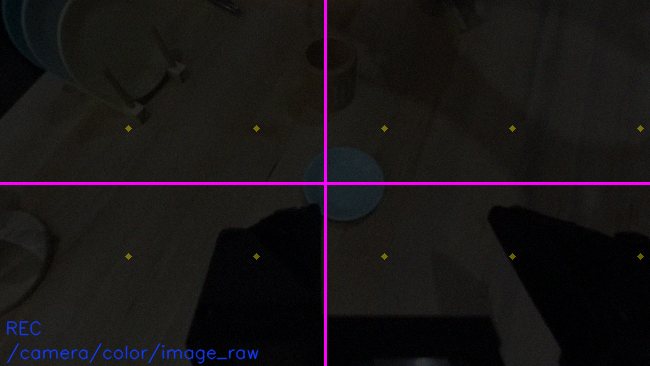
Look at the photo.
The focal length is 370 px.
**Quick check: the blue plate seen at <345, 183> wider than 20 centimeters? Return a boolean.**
false

